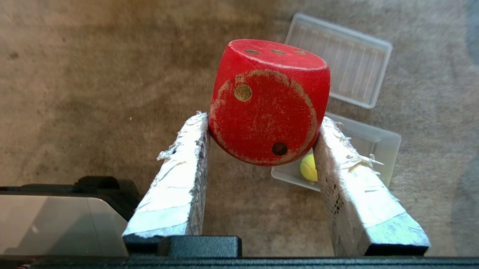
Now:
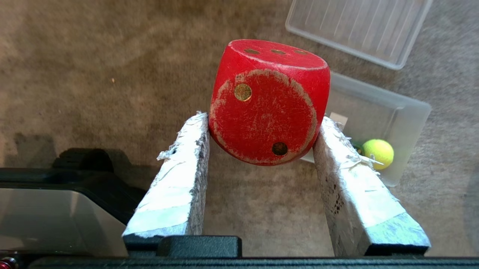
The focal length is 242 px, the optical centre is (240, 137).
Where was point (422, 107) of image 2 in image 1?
[395, 137]
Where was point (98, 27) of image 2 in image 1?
[123, 77]
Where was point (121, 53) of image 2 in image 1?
[139, 97]
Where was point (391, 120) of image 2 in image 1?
[372, 151]
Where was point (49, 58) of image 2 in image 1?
[79, 100]
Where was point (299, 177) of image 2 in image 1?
[294, 205]
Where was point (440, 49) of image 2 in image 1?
[403, 92]
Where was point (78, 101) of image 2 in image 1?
[98, 136]
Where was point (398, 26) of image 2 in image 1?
[366, 75]
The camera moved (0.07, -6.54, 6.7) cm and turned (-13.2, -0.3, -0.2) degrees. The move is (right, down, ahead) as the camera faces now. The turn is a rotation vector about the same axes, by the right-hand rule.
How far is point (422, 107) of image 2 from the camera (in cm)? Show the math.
In image 1: (395, 137)
Lens distortion: small
Without the rotation = (395, 137) rotated by (13.2, 0.3, 0.2) degrees = (401, 81)
Parallax in y = 81 - 107 = -26 px
Pixels from centre = 81 - 137 = -56 px
Depth = (focal length · move down - pixels from centre · move ahead) / parallax = (242 · (-6.54) - (-56) · 6.7) / (-26) = (-1582.68 - (-375.2)) / (-26) = -1207.48 / (-26) = 46.4 cm
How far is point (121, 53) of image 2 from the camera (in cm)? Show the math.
In image 1: (139, 97)
Lens distortion: small
Without the rotation = (139, 97) rotated by (13.2, 0.3, 0.2) degrees = (134, 36)
Parallax in y = 36 - 53 = -17 px
Pixels from centre = 36 - 137 = -101 px
Depth = (focal length · move down - pixels from centre · move ahead) / parallax = (242 · (-6.54) - (-101) · 6.7) / (-17) = (-1582.68 - (-676.7)) / (-17) = -905.98 / (-17) = 53.3 cm
